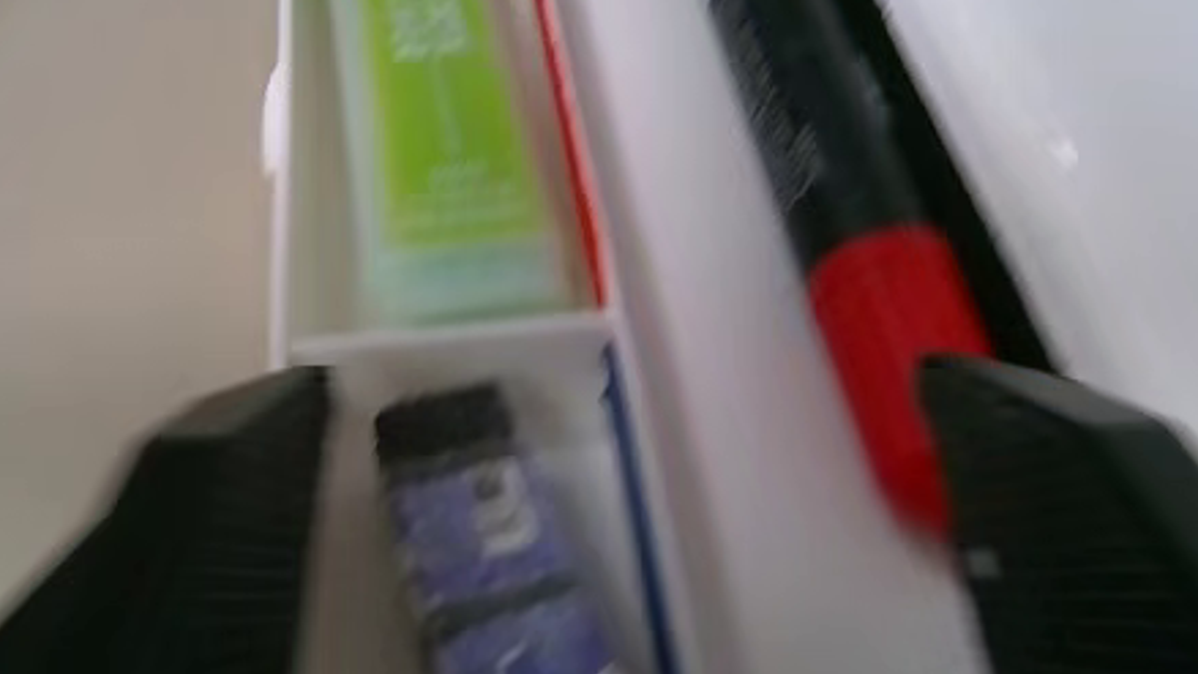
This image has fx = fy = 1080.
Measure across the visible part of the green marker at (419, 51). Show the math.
Actual size ≈ 2.4 cm
Edges: (337, 62), (497, 41)
Size in pixels = sqrt((497 - 337)^2 + (62 - 41)^2) = 161 px
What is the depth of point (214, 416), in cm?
8.9
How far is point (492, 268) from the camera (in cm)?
13.8
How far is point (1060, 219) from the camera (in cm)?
13.8
